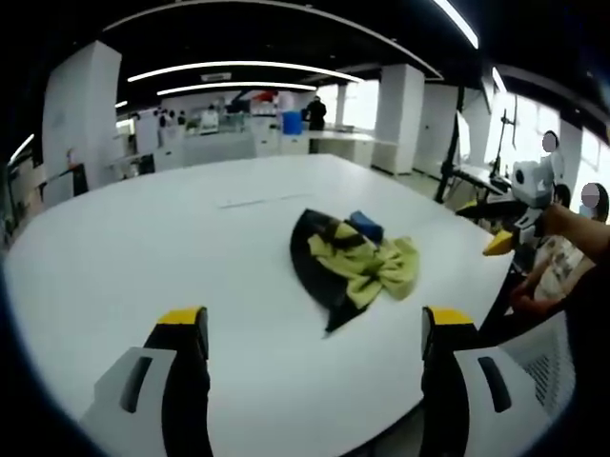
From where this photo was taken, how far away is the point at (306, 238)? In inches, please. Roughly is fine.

Around 15 inches.

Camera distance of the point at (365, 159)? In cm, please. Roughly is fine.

Around 313 centimetres.

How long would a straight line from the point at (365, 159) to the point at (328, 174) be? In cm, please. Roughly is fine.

Around 257 centimetres.

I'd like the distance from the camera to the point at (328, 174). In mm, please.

Around 845 millimetres.

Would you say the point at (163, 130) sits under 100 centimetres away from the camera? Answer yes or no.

No.

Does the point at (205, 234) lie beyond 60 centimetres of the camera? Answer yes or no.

No.

